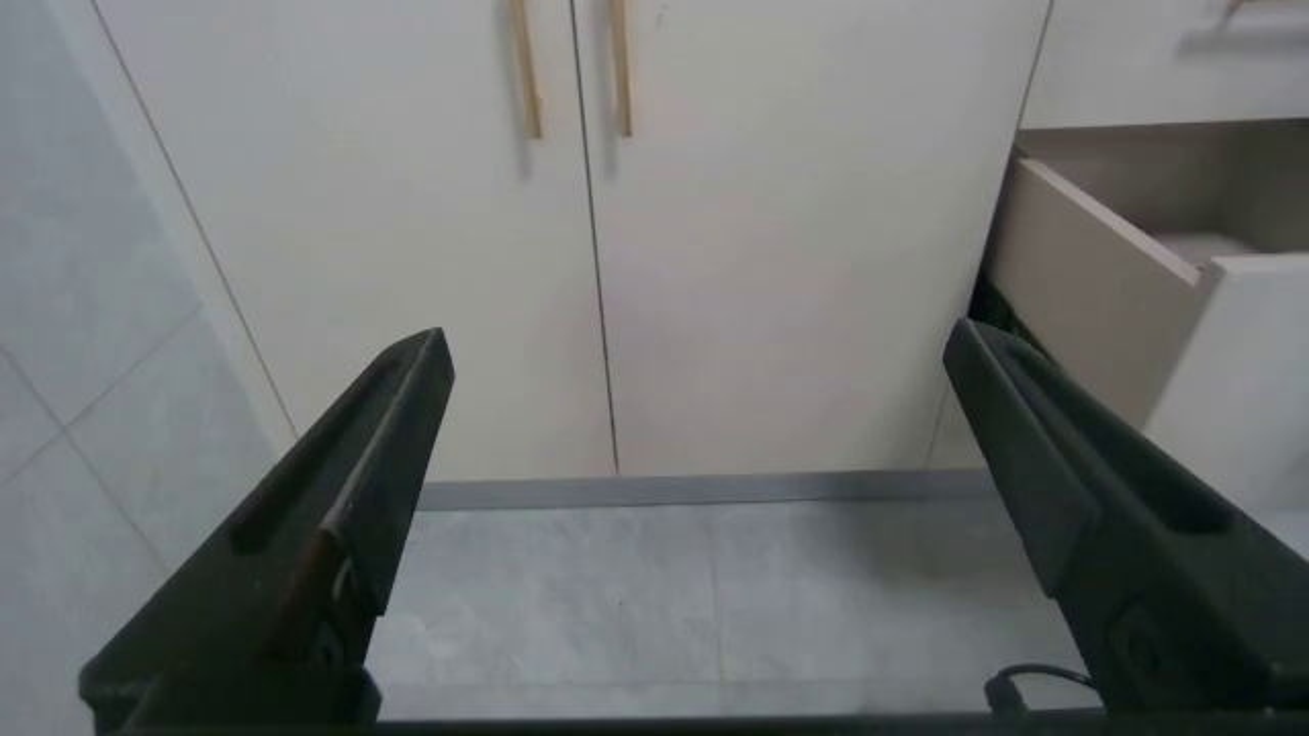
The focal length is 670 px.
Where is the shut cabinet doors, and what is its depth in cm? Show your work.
Location: (612, 225)
Edge pixels: (207, 240), (982, 240)
Size in the image = 982 - 207 = 775 px
Real size ≈ 79.1 cm
Distance from the camera = focal length · real size / size in the image = 670 · 79.1 / 775 = 68.4 cm
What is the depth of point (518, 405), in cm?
81.3
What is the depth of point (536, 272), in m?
0.701
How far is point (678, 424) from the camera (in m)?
0.838
